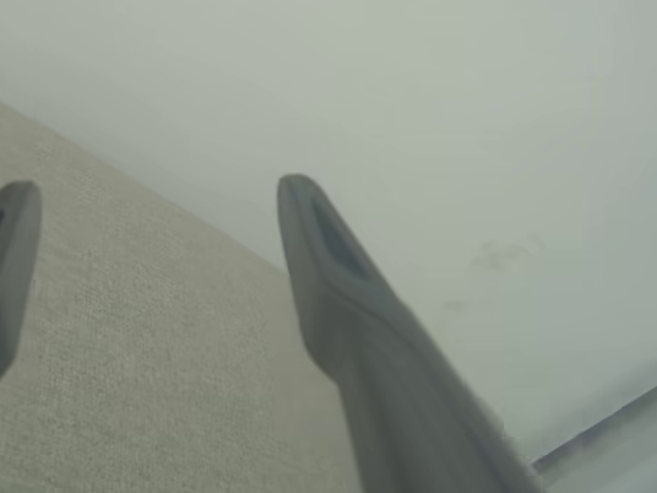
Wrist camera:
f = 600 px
depth of point (x=141, y=172)
A rough figure will do. Reply in plain English.
The depth is 672 millimetres.
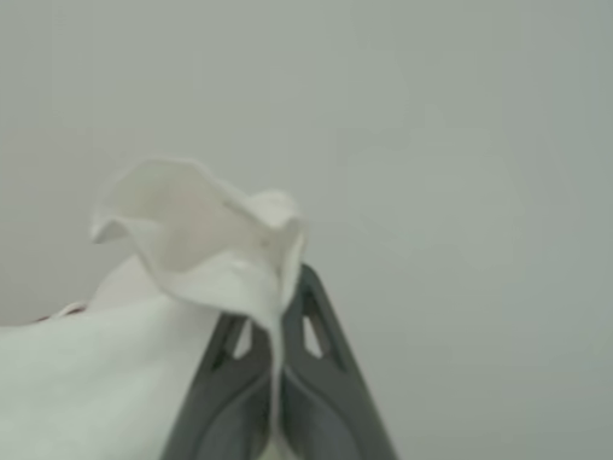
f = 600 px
depth of point (x=30, y=289)
A rough figure will do. Reply in plain English.
The depth is 373 millimetres.
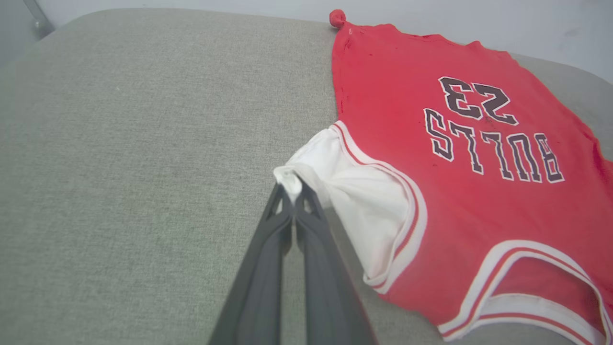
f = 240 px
depth of point (x=427, y=332)
A rough figure will do. Reply in plain English.
The depth is 159 millimetres.
